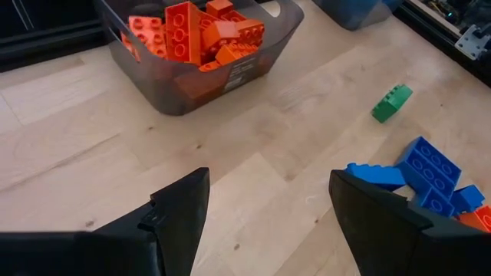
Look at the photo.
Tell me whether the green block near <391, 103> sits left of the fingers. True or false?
False
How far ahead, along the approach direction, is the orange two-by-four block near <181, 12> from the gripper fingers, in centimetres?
19.4 centimetres forward.
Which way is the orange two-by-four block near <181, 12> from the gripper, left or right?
I'd say left.
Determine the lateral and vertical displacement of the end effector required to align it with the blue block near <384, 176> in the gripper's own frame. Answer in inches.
It's 5.4 inches right and 2.8 inches down in the gripper's frame.
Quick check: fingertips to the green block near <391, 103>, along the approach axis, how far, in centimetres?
23.5 centimetres forward.
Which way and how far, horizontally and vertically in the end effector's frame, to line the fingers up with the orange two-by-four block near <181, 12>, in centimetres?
Go 8.0 centimetres left and 9.4 centimetres up.
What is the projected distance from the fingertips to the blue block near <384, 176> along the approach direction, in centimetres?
Roughly 13.9 centimetres ahead of the tips.
